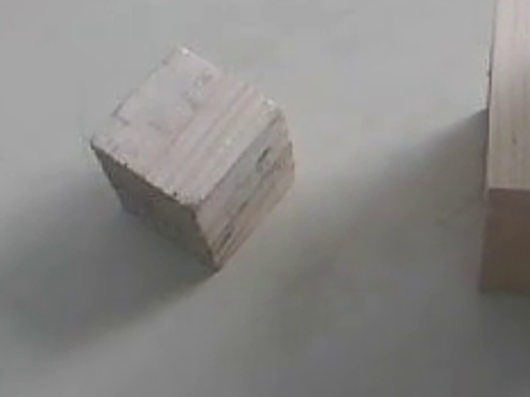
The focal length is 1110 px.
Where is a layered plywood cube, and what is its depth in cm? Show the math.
Position in the image: (198, 159)
Edges: (130, 96), (266, 213)
Span in pixels = sqrt((266 - 130)^2 + (213 - 96)^2) = 179 px
Physical span: about 6.5 cm
Distance from the camera = focal length * physical span / span in pixels = 1110 * 6.5 / 179 = 40.3 cm
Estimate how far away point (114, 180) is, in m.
0.407
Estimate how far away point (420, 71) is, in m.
0.448
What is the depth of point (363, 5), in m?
0.464
